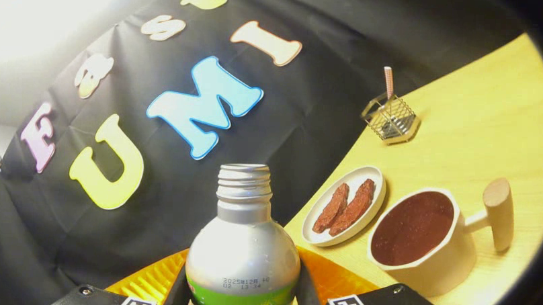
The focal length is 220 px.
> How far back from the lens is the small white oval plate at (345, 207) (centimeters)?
About 36.4 cm.
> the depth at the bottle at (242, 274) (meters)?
About 0.084 m.
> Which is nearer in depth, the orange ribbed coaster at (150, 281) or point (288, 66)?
The orange ribbed coaster at (150, 281).
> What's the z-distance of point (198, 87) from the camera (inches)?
About 26.9 in.
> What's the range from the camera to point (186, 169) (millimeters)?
About 617 mm.
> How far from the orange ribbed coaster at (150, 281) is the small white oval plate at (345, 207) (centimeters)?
About 34.4 cm.
